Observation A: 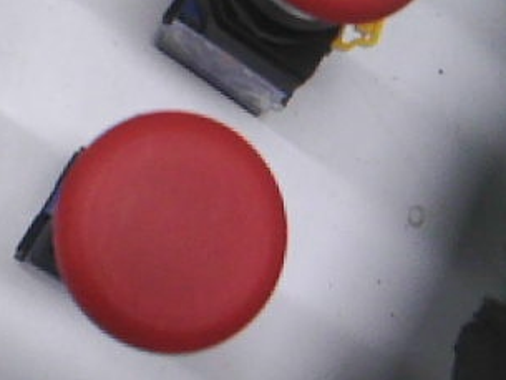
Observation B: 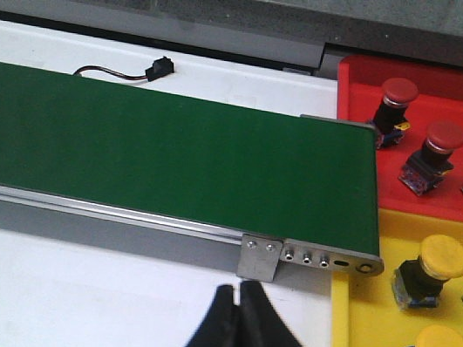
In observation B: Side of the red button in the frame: right.
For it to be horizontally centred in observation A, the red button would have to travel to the right.
